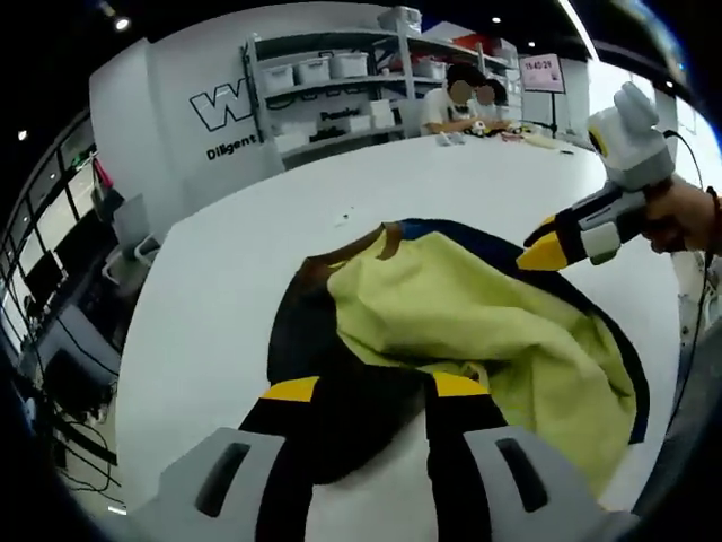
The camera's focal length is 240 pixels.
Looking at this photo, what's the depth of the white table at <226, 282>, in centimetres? approx. 33cm
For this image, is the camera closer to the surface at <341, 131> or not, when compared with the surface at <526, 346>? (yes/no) no
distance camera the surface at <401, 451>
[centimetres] approx. 13cm
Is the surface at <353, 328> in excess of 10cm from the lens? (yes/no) yes
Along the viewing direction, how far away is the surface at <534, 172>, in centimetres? approx. 54cm
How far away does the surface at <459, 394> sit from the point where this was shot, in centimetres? approx. 8cm
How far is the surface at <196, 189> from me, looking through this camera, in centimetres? approx. 187cm
